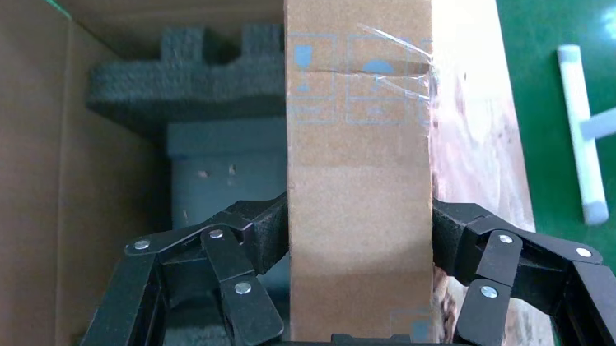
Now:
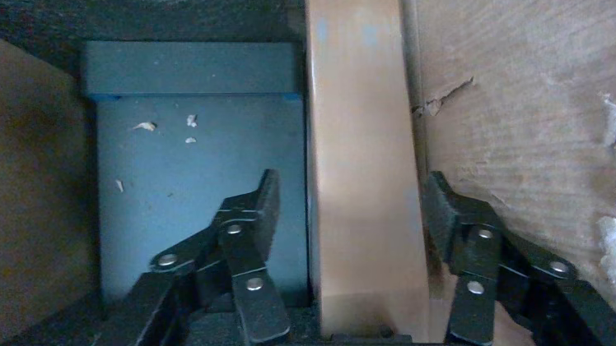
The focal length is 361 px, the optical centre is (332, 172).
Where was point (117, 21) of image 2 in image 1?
[189, 112]
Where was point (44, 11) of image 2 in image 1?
[149, 111]
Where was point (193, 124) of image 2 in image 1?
[232, 171]
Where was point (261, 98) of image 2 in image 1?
[278, 152]
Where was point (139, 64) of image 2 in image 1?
[199, 135]
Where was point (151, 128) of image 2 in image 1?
[205, 176]
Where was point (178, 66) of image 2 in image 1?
[223, 135]
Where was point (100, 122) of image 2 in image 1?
[173, 174]
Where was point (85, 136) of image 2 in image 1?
[164, 182]
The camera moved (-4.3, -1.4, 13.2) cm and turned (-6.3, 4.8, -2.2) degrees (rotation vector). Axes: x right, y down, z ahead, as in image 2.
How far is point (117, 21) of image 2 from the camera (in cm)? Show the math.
Same point in image 1: (189, 112)
Lens distortion: small
Corrected for the turn = (189, 112) rotated by (6.3, -4.8, 2.2) degrees = (152, 61)
Disparity in y = 61 - 21 = 40 px
Pixels from centre = 61 - 172 = -111 px
Depth = (focal length * move down - pixels from centre * move ahead) / disparity = (361 * (-1.4) - (-111) * 13.2) / 40 = (-505.4 - (-1465.2)) / 40 = 959.8 / 40 = 24.0 cm
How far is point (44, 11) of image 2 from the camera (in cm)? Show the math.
Same point in image 1: (149, 111)
Lens distortion: small
Corrected for the turn = (149, 111) rotated by (6.3, -4.8, 2.2) degrees = (107, 57)
Disparity in x = 107 - 44 = 63 px
Pixels from centre = 107 - 332 = -225 px
Depth = (focal length * move right - pixels from centre * move ahead) / disparity = (361 * (-4.3) - (-225) * 13.2) / 63 = (-1552.3 - (-2970)) / 63 = 1417.7 / 63 = 22.5 cm
